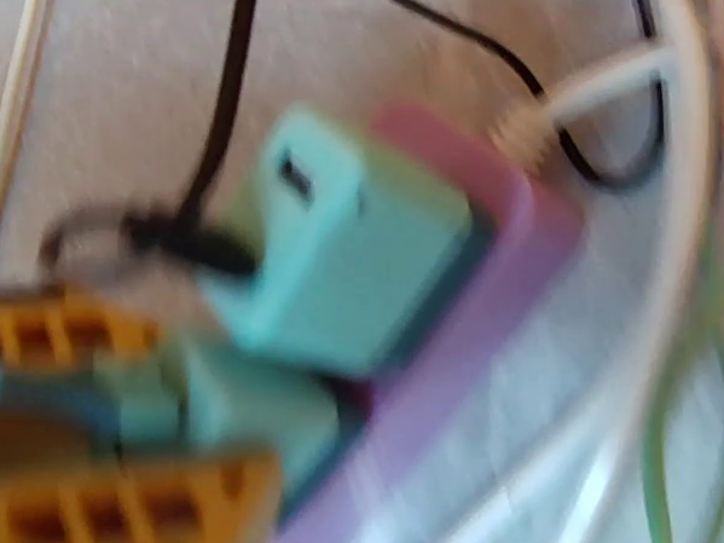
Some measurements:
Q1. right or left: where does the purple socket strip have to go to get to the teal plug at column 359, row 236?
A1. left

Q2. Is the teal plug too wide to grasp if the fingers open to 0.02m? Reply YES or NO.
A2. YES

